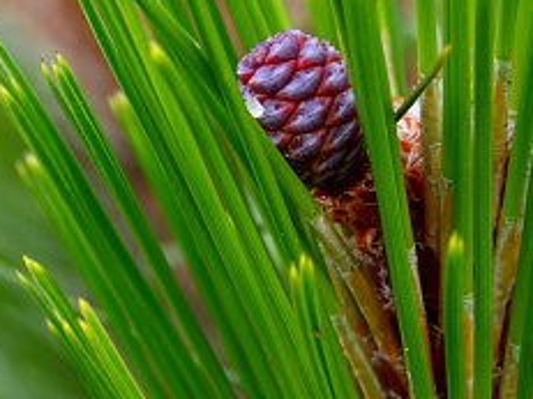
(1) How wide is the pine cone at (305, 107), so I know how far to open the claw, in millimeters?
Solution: ~11 millimeters
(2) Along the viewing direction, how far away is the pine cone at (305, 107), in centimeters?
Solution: ~20.9 centimeters
